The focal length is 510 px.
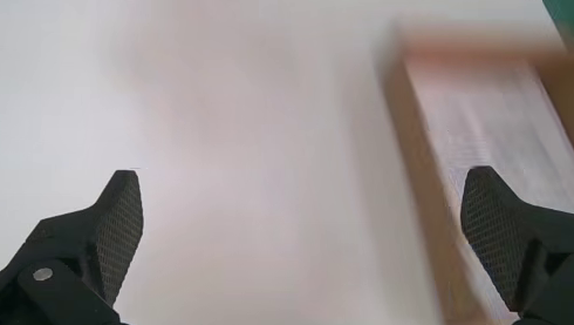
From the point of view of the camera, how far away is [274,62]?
453mm

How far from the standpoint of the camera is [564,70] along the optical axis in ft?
1.52

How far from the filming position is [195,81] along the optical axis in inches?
16.98

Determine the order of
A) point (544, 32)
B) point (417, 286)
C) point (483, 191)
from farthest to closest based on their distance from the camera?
point (544, 32), point (417, 286), point (483, 191)

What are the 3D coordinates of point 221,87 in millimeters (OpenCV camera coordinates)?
(-55, -64, 431)

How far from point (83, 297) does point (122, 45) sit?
388 millimetres

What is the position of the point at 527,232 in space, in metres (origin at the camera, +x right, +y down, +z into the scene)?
(0.054, 0.016, 0.116)

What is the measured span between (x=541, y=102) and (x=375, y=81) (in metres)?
0.16

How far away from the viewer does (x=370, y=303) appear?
363mm

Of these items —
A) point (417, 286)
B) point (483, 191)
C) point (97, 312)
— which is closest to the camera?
point (97, 312)

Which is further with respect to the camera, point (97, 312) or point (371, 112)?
point (371, 112)

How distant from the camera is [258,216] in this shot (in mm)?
379

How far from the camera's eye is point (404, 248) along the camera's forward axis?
0.39 m

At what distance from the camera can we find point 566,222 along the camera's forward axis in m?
0.12

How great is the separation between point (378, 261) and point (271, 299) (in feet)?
0.28

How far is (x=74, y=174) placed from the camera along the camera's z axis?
1.231 ft

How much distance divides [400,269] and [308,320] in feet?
0.26

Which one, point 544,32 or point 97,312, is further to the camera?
point 544,32

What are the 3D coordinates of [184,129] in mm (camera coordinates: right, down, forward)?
(-82, -26, 406)

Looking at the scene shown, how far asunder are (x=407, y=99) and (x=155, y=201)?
21.8 centimetres

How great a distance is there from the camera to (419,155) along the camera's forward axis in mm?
402

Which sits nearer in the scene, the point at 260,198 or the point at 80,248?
the point at 80,248

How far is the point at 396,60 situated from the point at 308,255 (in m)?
0.18
